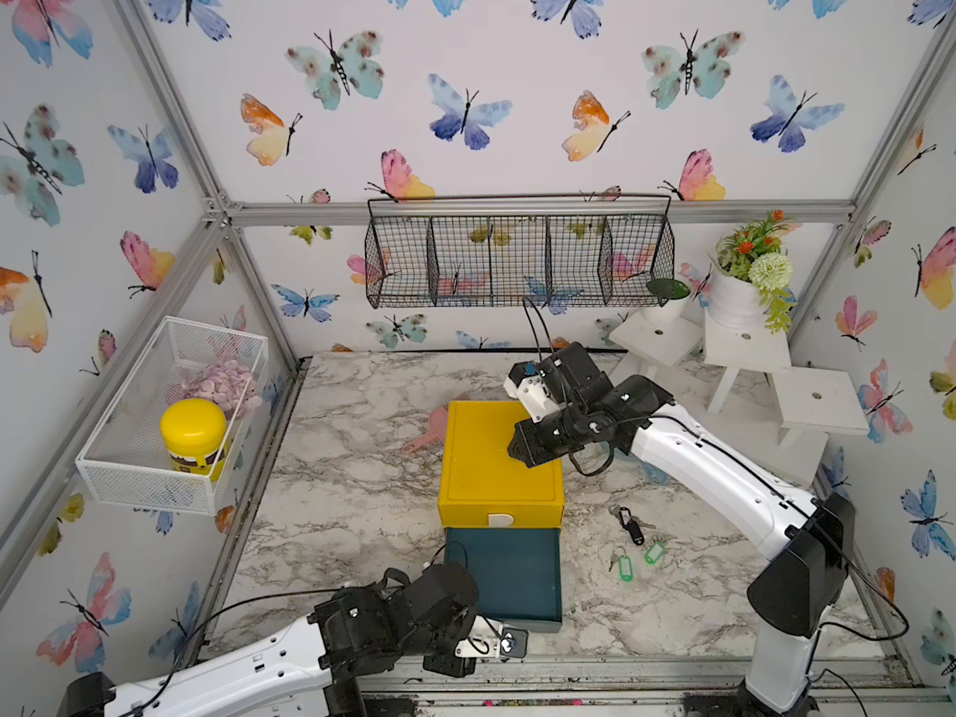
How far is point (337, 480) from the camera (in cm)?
102.9
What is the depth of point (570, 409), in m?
0.660
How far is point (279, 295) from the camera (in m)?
1.116
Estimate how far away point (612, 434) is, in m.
0.567
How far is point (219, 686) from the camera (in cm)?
46.3
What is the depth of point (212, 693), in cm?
45.9
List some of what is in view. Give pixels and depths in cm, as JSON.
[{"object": "yellow plastic drawer box", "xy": [488, 486], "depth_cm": 76.3}, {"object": "key with black tag", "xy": [634, 527], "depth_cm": 95.9}, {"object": "pink flower bunch", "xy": [230, 384], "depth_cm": 70.4}, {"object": "blue plastic dustpan", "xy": [659, 479], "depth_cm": 100.7}, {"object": "aluminium base rail", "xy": [469, 710], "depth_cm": 77.2}, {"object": "small white pot green plant", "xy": [667, 295], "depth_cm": 103.6}]
